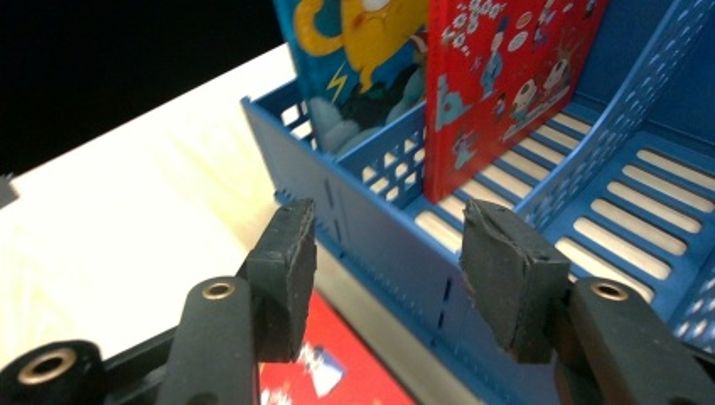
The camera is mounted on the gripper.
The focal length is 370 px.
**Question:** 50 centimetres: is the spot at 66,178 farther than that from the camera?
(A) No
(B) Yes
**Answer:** (A) No

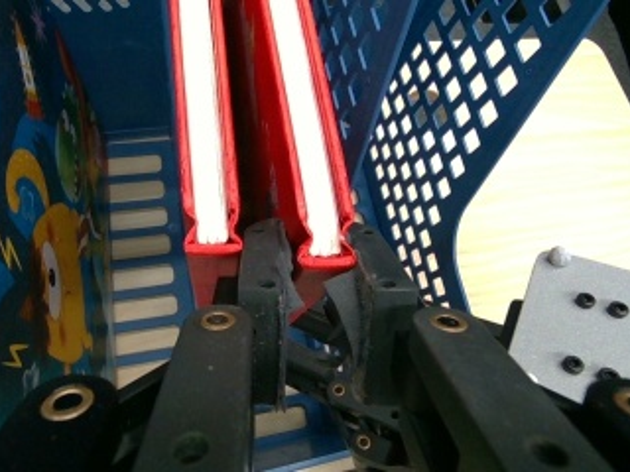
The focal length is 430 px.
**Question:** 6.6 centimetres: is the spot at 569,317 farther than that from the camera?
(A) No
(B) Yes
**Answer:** (B) Yes

